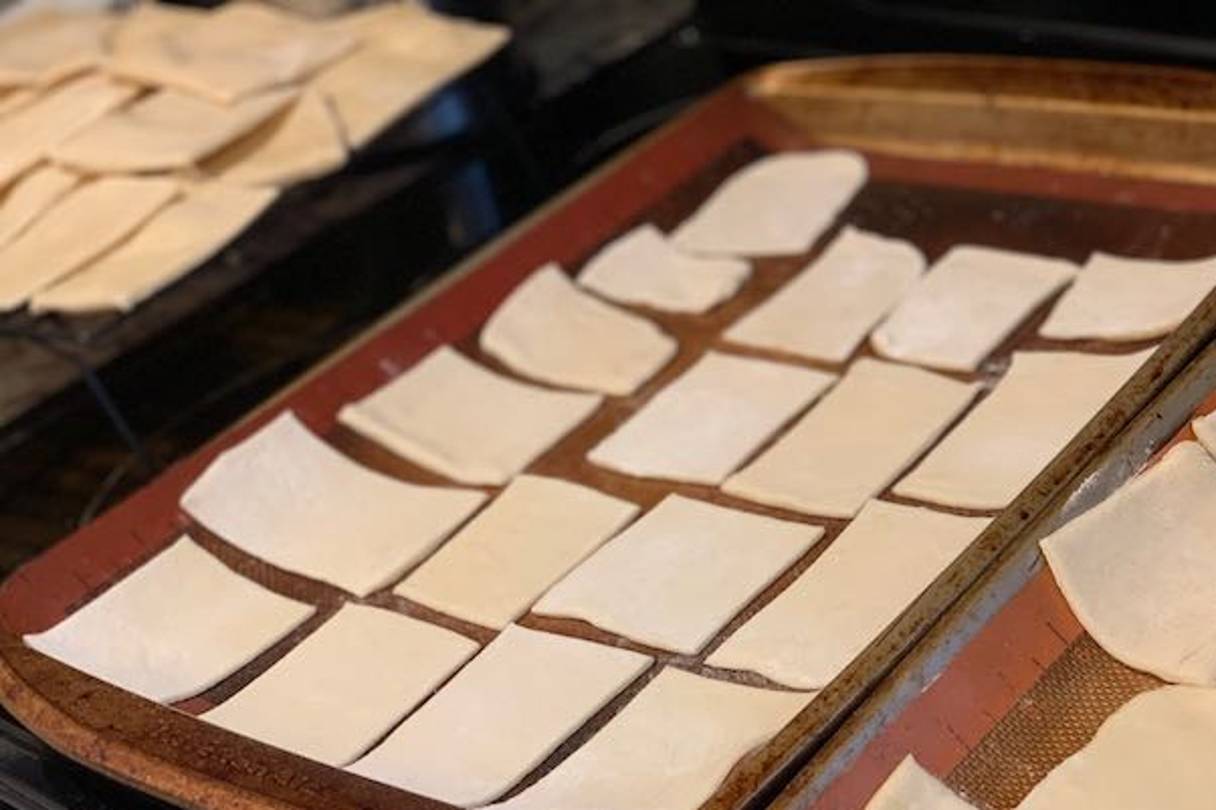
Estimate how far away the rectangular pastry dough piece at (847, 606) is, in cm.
49.7
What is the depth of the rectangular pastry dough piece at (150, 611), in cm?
54.2
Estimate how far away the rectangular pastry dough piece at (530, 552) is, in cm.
55.8
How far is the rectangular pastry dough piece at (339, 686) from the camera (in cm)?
51.1
